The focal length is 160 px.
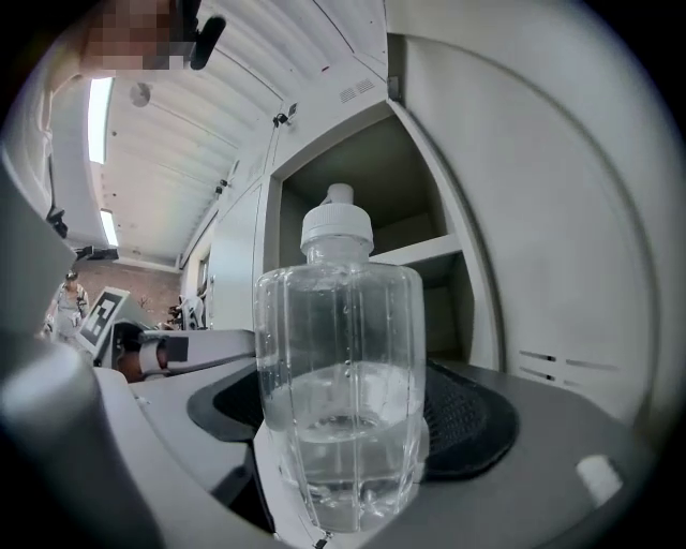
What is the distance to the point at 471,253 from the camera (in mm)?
98

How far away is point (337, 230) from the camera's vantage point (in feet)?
0.229

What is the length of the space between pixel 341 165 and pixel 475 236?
281 millimetres

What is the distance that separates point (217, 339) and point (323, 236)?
119 millimetres

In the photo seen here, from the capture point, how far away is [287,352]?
0.053 m

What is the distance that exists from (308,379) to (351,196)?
0.331 metres

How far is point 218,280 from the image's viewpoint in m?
0.332

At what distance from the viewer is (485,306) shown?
88 millimetres

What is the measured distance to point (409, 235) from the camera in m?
0.495

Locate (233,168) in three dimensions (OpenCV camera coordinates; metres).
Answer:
(-0.407, -0.398, 0.462)

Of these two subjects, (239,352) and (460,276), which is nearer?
(239,352)

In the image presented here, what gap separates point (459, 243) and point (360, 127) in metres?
0.224

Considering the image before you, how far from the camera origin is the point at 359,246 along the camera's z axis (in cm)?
7.2

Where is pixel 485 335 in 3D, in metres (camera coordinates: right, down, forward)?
(0.097, 0.040, 0.086)

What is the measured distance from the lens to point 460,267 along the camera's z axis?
0.215 metres

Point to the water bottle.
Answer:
(341, 366)

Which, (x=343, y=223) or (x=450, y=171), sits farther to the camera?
(x=450, y=171)

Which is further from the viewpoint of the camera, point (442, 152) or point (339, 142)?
point (339, 142)
